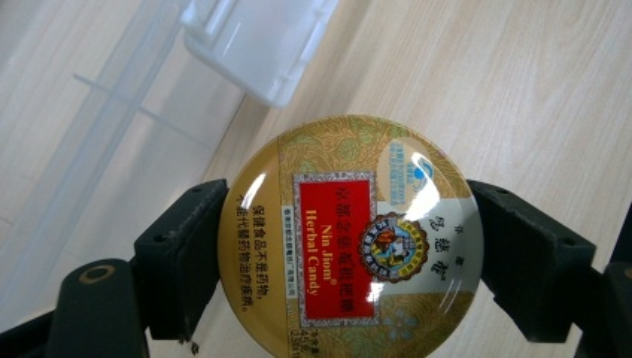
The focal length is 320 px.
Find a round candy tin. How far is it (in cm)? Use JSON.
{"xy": [352, 231], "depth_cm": 7.8}
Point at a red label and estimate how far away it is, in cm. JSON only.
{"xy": [334, 200], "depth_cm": 7.8}
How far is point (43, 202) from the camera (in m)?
0.20
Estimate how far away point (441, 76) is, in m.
0.20
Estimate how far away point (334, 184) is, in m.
0.08
